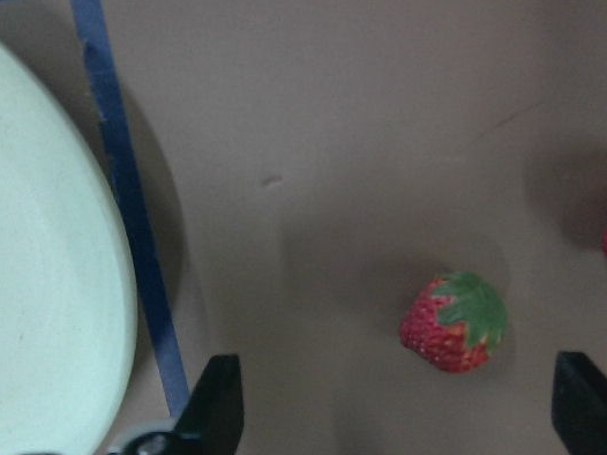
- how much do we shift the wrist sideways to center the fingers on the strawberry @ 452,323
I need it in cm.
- 1.8 cm to the right
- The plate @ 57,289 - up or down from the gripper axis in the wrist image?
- Up
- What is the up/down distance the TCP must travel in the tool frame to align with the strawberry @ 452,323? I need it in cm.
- 1.0 cm up
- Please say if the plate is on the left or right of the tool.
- Left
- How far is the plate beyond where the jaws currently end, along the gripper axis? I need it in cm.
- 2.9 cm
